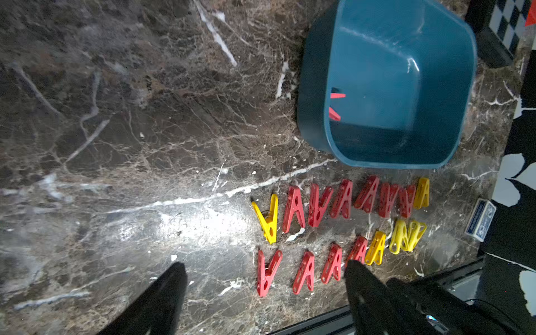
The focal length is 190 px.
Q1. Which way must the glossy teal storage box at [391, 52] move, left or right in the image, to line up with the gripper?
A1. left

Q2. Which way in the image, up or down, should the robot move the red clothespin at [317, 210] to put it at the glossy teal storage box at [391, 52]?
A2. up

Q3. Should the robot shift its gripper right or left to make more space between the gripper and the red clothespin?
A3. left

